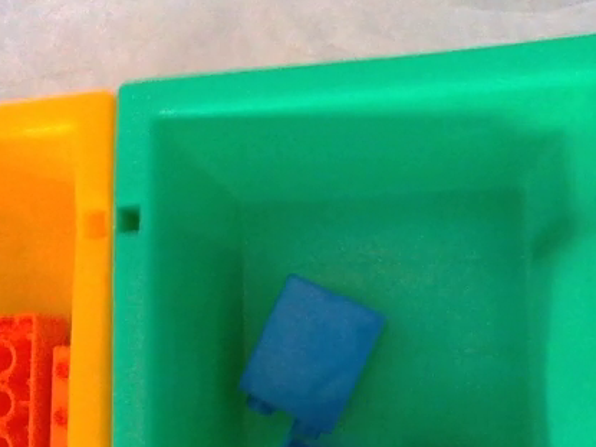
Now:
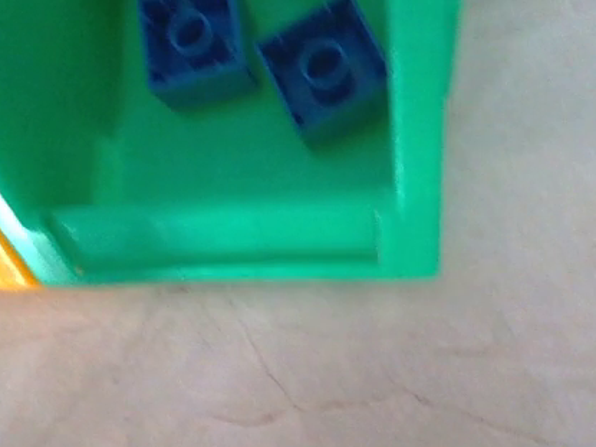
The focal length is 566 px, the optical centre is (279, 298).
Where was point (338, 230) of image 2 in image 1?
out of view
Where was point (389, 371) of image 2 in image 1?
out of view
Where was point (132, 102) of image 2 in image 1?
out of view
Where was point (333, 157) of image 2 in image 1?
out of view
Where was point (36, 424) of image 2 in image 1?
out of view
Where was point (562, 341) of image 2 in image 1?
out of view
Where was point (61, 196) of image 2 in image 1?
out of view
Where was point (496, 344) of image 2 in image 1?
out of view
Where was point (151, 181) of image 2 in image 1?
out of view
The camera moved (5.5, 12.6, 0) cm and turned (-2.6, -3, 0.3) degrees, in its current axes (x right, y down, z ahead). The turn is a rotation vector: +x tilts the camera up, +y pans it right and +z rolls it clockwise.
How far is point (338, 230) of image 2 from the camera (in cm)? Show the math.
Same point in image 1: out of view, so can't triangulate
Depth ≈ 14.3 cm
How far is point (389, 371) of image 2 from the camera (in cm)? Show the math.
Same point in image 1: out of view, so can't triangulate
Depth ≈ 17.8 cm
